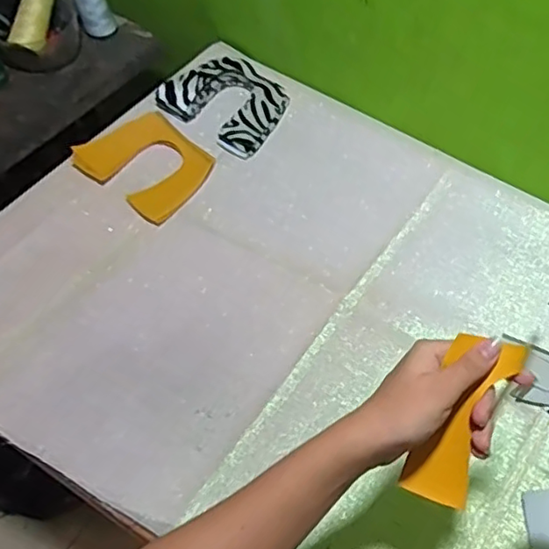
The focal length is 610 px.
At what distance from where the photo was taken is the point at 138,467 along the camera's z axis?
64.9 centimetres

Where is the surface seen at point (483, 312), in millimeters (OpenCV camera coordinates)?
(252, 46, 694)

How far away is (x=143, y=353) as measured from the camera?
2.346 feet

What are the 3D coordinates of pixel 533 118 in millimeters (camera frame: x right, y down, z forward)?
(322, -194, 722)

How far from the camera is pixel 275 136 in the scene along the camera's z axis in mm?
894

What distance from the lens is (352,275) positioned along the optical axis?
743 millimetres

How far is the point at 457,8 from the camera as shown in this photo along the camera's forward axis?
682 mm

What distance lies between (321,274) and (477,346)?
384 millimetres

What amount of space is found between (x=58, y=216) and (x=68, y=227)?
2.4 cm

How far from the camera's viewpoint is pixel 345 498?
587mm

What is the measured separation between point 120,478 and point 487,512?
37.2cm

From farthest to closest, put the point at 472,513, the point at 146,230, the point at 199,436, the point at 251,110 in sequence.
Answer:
the point at 251,110, the point at 146,230, the point at 199,436, the point at 472,513

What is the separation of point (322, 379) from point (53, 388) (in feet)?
0.950

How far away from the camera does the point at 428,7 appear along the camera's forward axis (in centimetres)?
70.9

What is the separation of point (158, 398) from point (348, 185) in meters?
0.373

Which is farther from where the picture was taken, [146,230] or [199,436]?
[146,230]

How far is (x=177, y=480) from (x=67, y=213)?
1.255ft

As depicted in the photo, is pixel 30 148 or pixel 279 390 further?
pixel 30 148

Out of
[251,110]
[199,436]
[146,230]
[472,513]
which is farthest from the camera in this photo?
[251,110]

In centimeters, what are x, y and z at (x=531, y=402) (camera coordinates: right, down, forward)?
(28.3, 14.2, 61.9)

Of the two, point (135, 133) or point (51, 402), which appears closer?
point (51, 402)

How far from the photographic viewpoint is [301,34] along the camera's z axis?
2.964ft

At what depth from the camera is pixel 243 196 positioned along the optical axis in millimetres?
840
